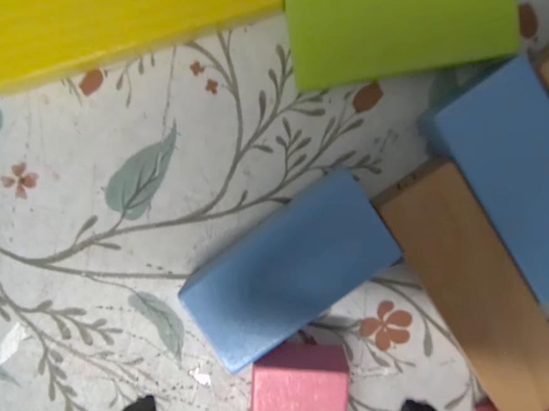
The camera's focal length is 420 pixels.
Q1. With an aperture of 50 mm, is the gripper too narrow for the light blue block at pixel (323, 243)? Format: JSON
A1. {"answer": false}

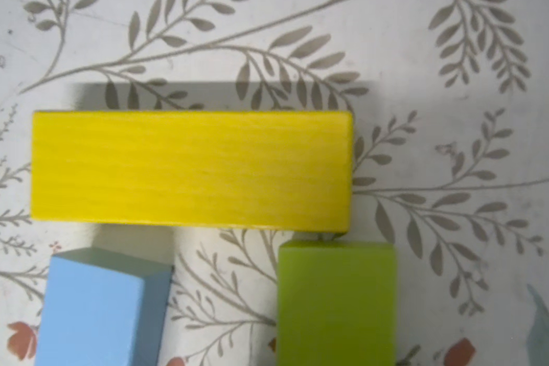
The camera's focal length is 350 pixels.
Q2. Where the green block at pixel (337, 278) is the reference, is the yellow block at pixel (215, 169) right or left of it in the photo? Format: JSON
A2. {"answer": "left"}

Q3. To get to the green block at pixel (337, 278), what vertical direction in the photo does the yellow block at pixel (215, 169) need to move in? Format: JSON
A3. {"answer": "down"}

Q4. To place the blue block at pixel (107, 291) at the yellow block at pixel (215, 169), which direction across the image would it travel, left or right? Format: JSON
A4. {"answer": "right"}

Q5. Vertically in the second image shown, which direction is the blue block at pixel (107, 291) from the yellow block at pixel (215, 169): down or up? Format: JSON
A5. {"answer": "down"}

